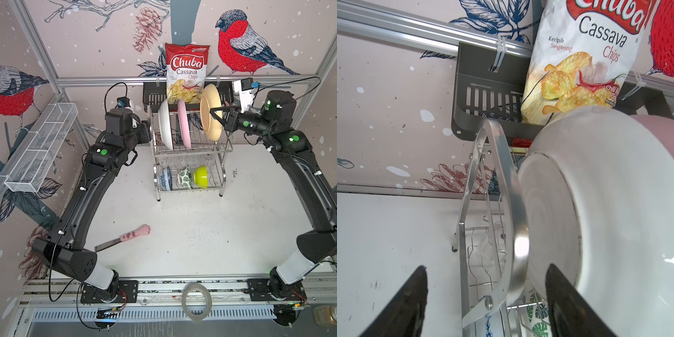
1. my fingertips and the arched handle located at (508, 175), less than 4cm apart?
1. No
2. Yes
1
